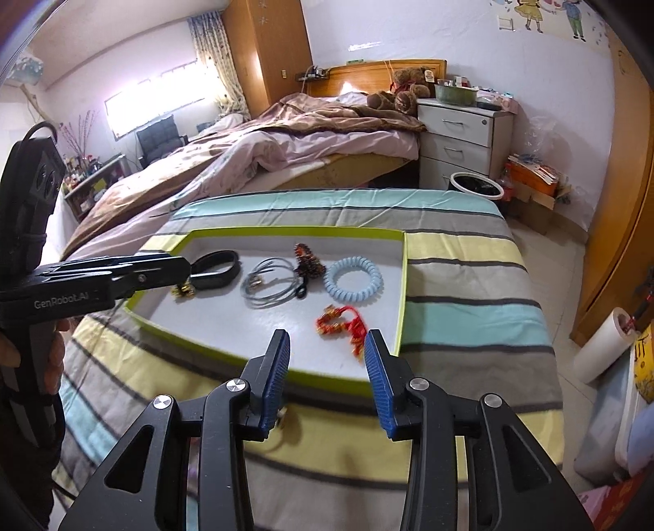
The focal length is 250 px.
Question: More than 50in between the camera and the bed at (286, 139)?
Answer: No.

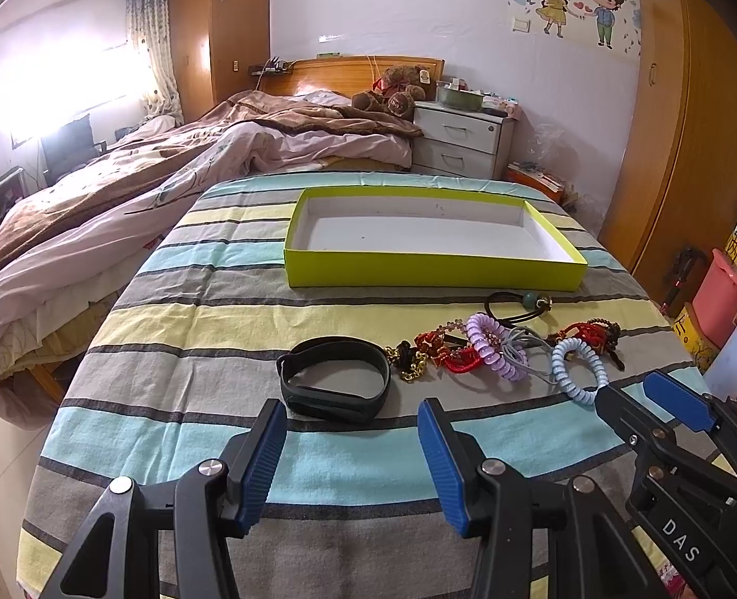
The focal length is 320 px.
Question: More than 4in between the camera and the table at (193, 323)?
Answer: Yes.

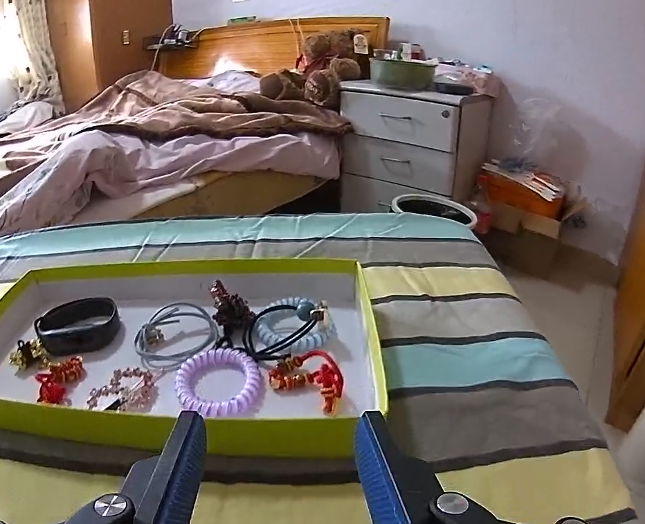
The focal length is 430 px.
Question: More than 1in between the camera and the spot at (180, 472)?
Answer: Yes.

